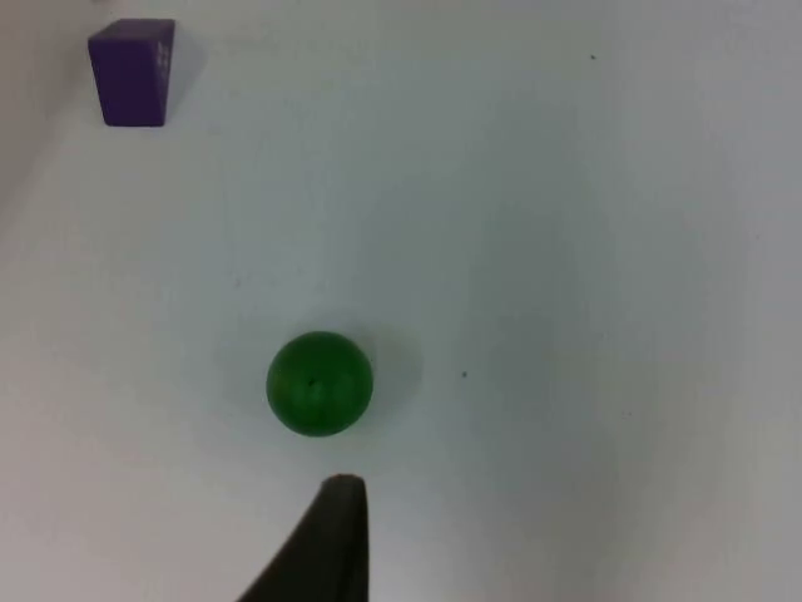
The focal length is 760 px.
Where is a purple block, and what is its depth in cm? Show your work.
Location: (133, 72)
Endpoints: (93, 73), (169, 73)
Size in the image = 169 − 93 = 76 px
Physical size ≈ 3.5 cm
Depth = focal length × physical size / size in the image = 760 × 3.5 / 76 = 35.0 cm
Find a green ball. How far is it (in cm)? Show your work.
Location: (318, 384)
Endpoints: (266, 384), (372, 384)
Size in the image = 372 − 266 = 106 px
Physical size ≈ 4.4 cm
Depth = focal length × physical size / size in the image = 760 × 4.4 / 106 = 31.5 cm
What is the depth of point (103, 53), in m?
0.355
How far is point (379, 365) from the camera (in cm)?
34.8
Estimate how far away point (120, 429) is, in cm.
34.5
